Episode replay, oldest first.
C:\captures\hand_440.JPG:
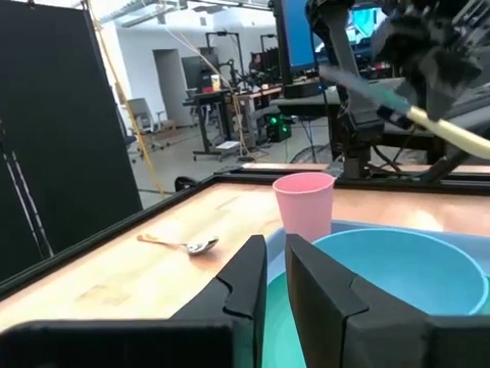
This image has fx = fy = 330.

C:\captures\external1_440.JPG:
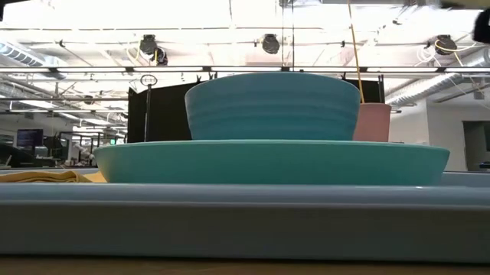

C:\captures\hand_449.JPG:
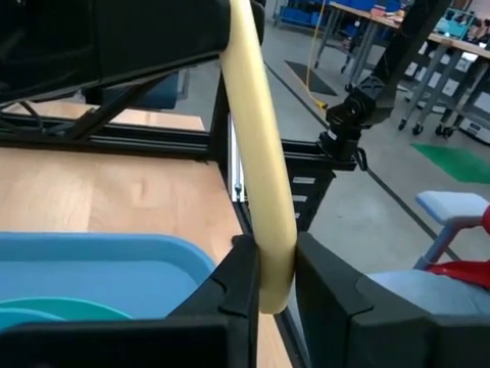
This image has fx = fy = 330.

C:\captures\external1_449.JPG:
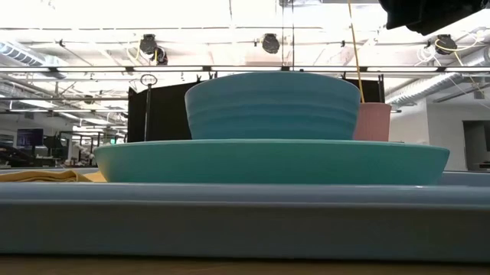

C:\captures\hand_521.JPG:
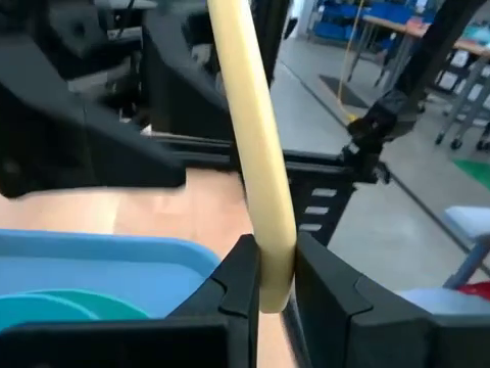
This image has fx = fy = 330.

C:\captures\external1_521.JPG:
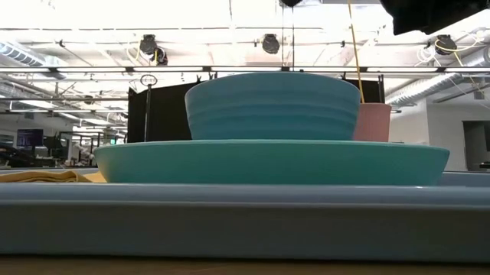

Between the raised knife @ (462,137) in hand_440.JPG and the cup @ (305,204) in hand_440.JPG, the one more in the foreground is the raised knife.
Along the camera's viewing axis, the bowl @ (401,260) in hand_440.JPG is 329 millimeters out.
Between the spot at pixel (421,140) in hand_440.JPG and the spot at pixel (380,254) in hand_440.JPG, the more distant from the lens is the spot at pixel (421,140) in hand_440.JPG.
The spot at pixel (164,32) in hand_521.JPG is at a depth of 164 millimeters.
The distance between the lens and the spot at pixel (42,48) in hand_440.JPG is 2131 millimeters.
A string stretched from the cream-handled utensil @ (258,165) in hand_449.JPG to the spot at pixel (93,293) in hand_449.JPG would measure 279 millimeters.
